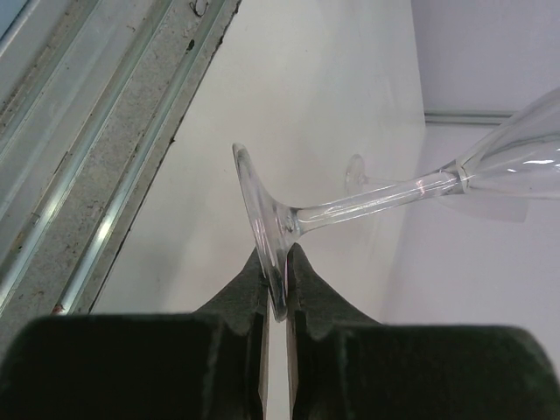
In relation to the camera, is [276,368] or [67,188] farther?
[276,368]

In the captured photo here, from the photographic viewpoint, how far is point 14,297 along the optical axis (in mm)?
149

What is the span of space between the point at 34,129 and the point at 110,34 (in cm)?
6.0

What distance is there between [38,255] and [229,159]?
0.14 meters

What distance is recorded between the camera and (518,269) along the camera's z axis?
731 mm

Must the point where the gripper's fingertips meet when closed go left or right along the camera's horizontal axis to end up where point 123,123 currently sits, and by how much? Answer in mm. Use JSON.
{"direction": "left", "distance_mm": 82}

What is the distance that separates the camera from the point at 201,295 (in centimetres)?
25.5

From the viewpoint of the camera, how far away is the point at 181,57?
205 millimetres

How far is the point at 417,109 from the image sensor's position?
31.58 inches

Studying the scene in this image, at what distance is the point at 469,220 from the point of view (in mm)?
811

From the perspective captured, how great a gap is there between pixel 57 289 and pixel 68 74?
10.1 cm

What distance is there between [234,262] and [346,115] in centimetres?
25.6

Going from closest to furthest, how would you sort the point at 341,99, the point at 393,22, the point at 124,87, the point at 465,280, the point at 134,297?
the point at 124,87 < the point at 134,297 < the point at 341,99 < the point at 393,22 < the point at 465,280

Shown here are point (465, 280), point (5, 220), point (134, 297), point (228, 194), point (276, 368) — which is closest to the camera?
point (5, 220)

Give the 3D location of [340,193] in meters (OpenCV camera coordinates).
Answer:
(0.078, -0.021, 0.461)

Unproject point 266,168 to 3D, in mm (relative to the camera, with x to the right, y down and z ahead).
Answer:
(-14, -36, 301)

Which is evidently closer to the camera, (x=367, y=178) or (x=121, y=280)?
(x=121, y=280)

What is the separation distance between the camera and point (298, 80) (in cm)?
32.5

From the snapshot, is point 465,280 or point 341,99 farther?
point 465,280

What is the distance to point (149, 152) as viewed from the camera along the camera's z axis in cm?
19.6

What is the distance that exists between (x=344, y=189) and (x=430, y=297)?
1.530 ft

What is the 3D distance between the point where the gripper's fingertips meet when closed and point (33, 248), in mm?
110

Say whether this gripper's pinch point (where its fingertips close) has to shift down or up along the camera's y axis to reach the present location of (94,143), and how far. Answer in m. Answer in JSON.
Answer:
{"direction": "up", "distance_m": 0.049}

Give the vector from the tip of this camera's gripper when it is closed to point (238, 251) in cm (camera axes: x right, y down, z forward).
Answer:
(-3.5, 1.8, 13.6)

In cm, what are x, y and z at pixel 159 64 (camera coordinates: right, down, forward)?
(-7.0, -8.3, 19.3)

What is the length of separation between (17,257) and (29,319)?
0.101 ft

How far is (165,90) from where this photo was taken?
7.84 inches
